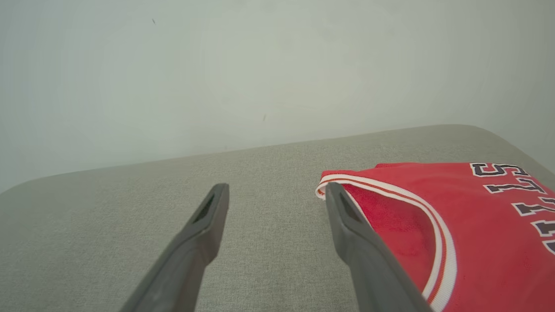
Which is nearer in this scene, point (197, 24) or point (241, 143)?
point (197, 24)

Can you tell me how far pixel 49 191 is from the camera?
453mm

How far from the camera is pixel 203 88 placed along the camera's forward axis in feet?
1.87

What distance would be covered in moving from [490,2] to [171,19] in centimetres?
63.4

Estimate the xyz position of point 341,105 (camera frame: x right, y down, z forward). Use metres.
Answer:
(0.152, -0.119, 0.578)

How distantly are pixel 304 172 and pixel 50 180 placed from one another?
1.712ft

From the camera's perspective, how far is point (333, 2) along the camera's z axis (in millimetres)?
471

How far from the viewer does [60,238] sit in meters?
0.32

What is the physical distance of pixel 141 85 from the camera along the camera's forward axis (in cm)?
57.4

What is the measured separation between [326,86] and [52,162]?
80.9 cm

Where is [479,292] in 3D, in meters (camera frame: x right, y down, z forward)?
(0.133, 0.090, 0.148)

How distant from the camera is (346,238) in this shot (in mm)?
78

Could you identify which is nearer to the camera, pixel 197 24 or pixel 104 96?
pixel 197 24

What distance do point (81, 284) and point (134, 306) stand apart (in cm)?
28.9

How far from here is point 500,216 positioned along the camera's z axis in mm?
174

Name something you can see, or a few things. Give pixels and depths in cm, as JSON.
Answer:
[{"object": "jersey", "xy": [489, 234], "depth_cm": 16.8}]

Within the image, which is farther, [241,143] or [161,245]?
[241,143]

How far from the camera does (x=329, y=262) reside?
0.759ft
